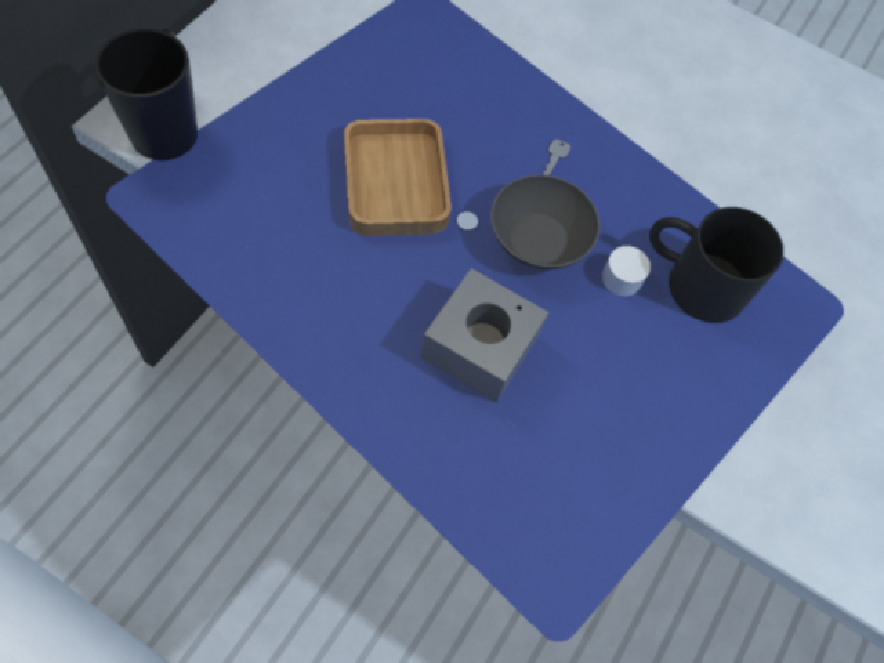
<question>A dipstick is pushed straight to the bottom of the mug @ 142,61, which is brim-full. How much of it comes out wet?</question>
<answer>0.097 m</answer>
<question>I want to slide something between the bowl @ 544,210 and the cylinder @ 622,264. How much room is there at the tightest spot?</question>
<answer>0.018 m</answer>
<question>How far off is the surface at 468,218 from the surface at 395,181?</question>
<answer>0.082 m</answer>
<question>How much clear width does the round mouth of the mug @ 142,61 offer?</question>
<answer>0.075 m</answer>
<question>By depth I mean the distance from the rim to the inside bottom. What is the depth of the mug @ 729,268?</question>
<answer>0.078 m</answer>
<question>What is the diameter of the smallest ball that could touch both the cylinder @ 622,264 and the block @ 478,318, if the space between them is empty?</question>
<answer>0.088 m</answer>
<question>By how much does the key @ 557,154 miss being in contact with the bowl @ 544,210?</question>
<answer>0.035 m</answer>
